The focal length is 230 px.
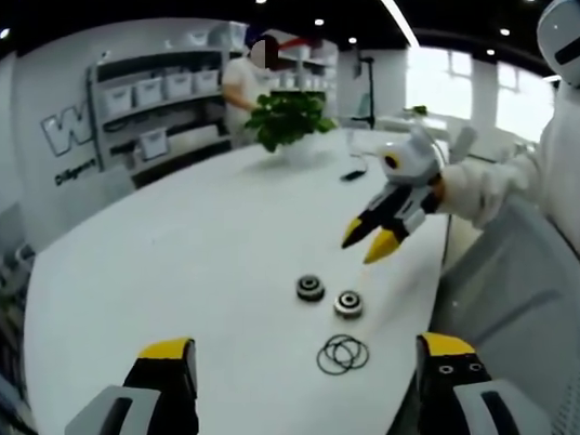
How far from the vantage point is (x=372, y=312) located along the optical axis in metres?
0.29

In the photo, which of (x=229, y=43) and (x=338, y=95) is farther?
(x=338, y=95)

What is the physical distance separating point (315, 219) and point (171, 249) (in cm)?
33.9

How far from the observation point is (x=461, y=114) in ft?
11.92

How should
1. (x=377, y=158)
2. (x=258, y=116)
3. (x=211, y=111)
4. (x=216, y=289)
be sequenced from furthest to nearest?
1. (x=211, y=111)
2. (x=377, y=158)
3. (x=258, y=116)
4. (x=216, y=289)

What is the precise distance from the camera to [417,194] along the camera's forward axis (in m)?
0.28

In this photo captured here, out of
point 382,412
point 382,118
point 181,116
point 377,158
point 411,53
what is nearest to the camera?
point 382,412

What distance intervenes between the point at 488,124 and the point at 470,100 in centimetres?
67.2

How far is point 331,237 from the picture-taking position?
0.46 meters

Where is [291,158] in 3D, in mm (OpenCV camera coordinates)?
(5, -244, 938)

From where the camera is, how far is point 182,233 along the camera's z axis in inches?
21.00

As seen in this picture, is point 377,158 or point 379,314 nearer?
point 379,314

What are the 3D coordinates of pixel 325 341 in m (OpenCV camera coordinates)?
(0.043, 0.155, 0.259)

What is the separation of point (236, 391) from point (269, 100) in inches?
37.08

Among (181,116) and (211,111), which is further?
(211,111)

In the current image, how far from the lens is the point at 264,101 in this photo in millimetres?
855

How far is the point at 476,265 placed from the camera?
0.862ft

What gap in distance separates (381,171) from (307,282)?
0.64 meters

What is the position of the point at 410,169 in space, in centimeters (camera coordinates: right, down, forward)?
(15.5, -6.5, 26.8)

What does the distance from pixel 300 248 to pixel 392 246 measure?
0.672ft

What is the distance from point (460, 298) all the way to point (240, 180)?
767 millimetres

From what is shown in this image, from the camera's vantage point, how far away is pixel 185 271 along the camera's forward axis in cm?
40.3

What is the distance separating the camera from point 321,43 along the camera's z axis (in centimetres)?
356.8
